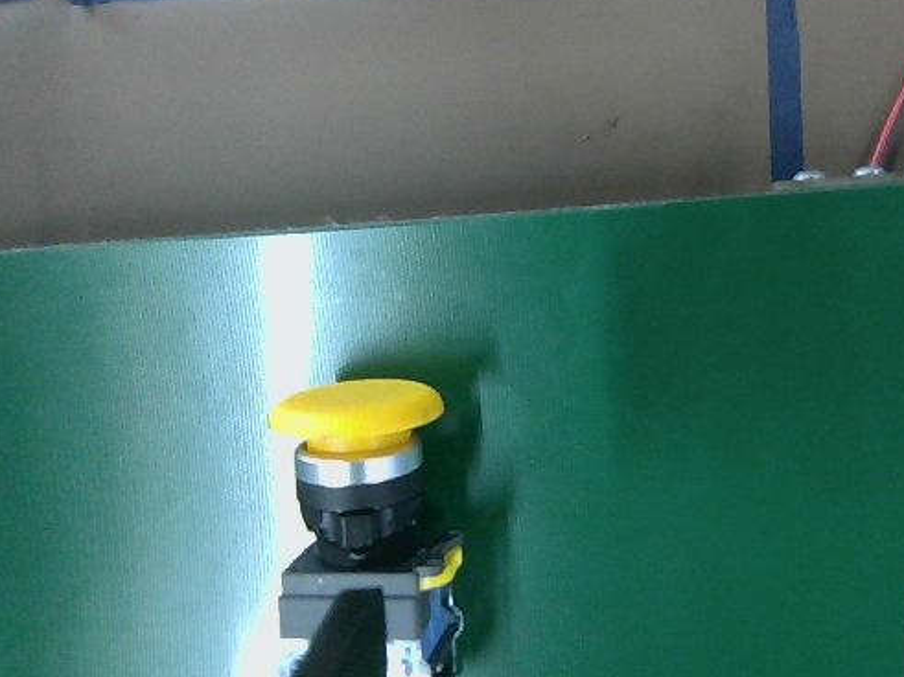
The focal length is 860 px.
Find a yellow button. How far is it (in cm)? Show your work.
Pixel: (363, 416)
Edge pixels: (276, 430), (442, 407)
Size in the image = sqrt((442 - 276)^2 + (430 - 407)^2) = 168 px
True size: about 3.9 cm
Distance = focal length * true size / size in the image = 860 * 3.9 / 168 = 20.0 cm
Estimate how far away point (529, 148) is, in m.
0.28
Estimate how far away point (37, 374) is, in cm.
22.7
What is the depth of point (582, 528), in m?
0.21
